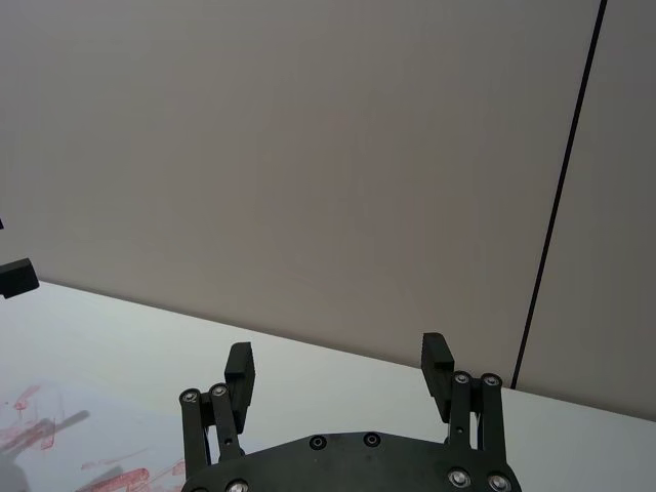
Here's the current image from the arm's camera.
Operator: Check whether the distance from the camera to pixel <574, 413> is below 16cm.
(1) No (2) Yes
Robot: 1
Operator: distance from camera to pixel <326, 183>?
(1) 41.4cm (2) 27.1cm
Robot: 1
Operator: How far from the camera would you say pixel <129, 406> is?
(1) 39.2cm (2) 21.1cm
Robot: 1
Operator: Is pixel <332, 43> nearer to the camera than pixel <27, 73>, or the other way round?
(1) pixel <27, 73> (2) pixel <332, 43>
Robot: 2
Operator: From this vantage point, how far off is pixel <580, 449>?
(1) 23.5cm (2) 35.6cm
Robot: 2
